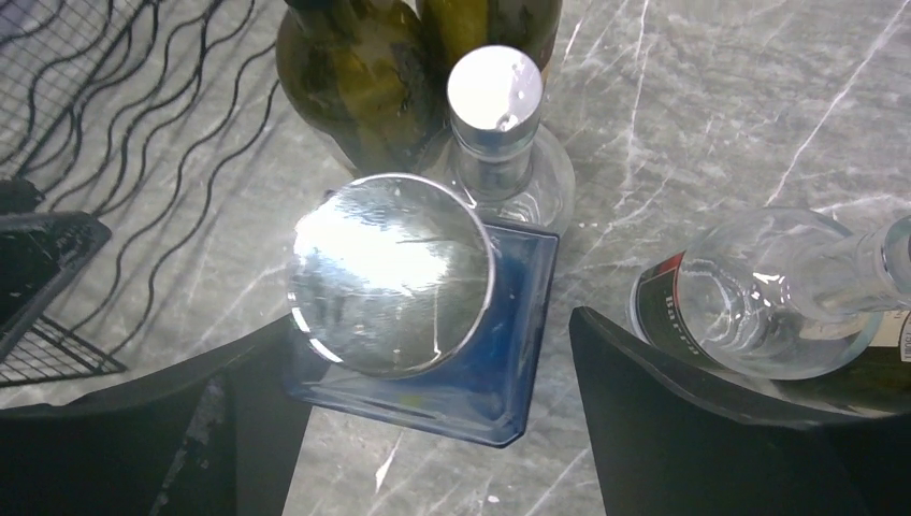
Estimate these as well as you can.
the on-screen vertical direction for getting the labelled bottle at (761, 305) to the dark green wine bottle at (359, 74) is up
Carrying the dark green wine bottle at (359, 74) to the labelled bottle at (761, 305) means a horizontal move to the right in the frame.
